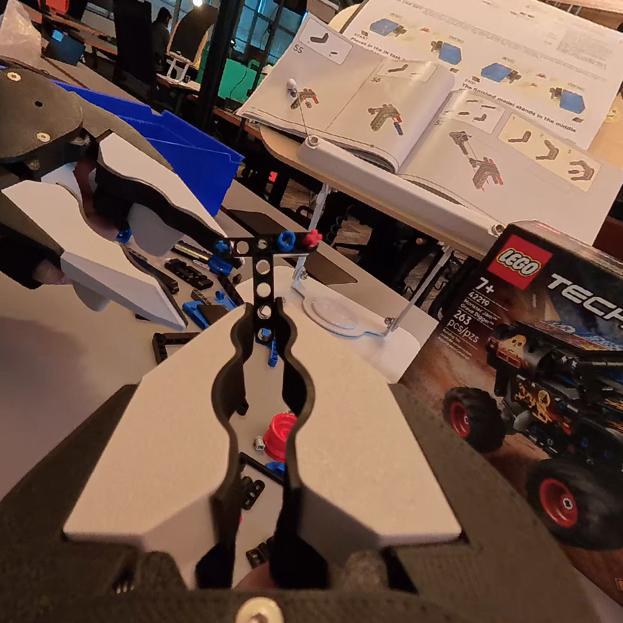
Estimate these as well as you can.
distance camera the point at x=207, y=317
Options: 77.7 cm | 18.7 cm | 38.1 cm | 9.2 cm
38.1 cm
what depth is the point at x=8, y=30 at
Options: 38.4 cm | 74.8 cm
74.8 cm
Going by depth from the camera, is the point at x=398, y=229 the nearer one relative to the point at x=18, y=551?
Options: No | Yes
No
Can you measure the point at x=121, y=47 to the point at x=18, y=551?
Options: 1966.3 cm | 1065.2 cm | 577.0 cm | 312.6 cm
312.6 cm
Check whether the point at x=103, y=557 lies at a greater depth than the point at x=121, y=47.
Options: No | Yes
No
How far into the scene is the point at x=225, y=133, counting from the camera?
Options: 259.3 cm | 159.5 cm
259.3 cm
